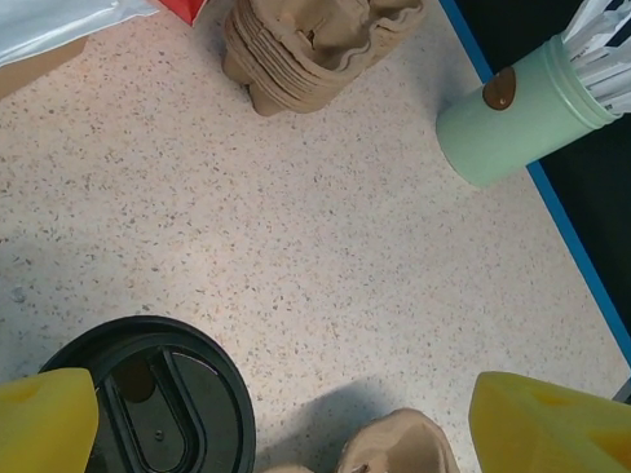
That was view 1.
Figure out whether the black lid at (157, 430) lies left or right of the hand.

Left

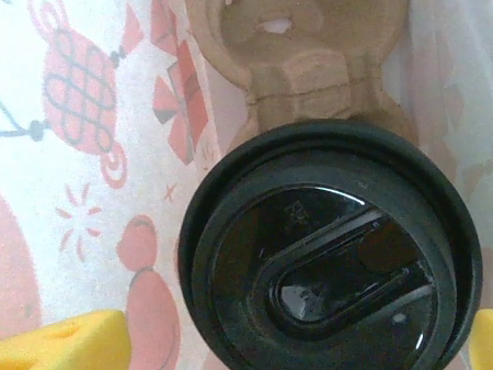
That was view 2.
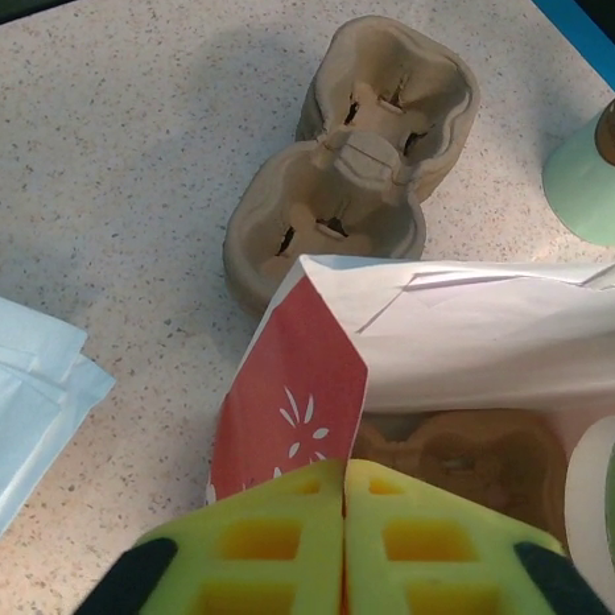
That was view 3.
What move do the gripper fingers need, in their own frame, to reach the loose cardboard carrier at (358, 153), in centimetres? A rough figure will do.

Right: 1 centimeter, then up: 1 centimeter, then forward: 24 centimeters

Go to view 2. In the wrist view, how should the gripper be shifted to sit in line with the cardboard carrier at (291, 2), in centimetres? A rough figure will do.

Left: 0 centimeters, then up: 5 centimeters

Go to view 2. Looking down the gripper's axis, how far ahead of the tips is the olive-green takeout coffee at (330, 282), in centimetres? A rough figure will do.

2 centimeters

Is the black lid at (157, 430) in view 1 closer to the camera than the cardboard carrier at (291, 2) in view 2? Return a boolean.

True

